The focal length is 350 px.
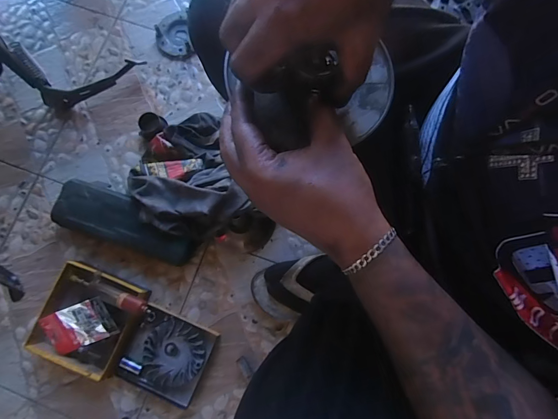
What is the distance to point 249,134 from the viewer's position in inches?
9.43

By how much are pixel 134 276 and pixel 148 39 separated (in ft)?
1.77

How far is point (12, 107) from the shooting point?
2.579 ft

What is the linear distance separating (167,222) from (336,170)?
1.578ft

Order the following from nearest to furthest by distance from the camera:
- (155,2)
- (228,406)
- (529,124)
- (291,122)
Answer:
(529,124) < (291,122) < (228,406) < (155,2)

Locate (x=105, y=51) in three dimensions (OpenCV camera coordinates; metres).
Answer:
(-0.404, -0.366, 0.809)

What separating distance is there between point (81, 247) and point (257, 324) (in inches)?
15.48

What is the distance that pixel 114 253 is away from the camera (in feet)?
2.34

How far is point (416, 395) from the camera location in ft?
0.78

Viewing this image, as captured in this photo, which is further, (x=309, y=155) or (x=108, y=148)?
(x=108, y=148)

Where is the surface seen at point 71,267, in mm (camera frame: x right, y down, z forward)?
(-389, 110, 654)

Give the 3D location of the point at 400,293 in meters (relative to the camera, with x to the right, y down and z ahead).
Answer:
(0.080, 0.055, 0.229)

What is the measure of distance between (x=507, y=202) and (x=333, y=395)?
0.642ft

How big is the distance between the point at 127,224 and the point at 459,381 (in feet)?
2.00

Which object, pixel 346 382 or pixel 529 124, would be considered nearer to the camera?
pixel 529 124

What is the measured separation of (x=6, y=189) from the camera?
2.455 feet

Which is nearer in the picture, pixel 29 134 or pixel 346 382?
pixel 346 382

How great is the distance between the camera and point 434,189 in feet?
0.99

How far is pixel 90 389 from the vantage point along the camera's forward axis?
657mm

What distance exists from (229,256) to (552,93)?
0.59m

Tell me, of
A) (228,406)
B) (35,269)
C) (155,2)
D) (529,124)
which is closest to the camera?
(529,124)

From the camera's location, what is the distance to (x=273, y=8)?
7.97 inches

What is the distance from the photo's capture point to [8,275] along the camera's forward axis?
1.992ft
